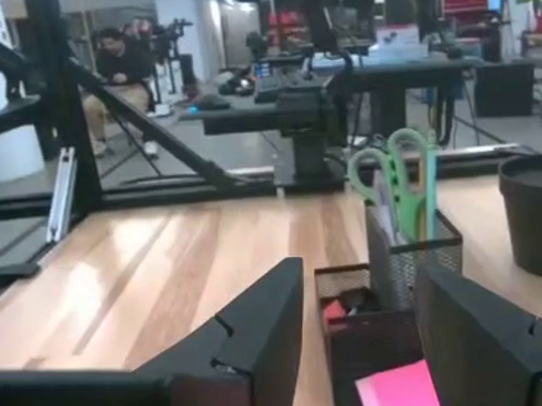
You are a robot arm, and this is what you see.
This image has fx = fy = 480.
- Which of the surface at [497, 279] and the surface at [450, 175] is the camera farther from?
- the surface at [450, 175]
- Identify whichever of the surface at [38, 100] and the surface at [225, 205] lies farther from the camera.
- the surface at [38, 100]
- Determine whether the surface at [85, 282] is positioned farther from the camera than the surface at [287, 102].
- no
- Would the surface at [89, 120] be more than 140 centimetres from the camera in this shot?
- no
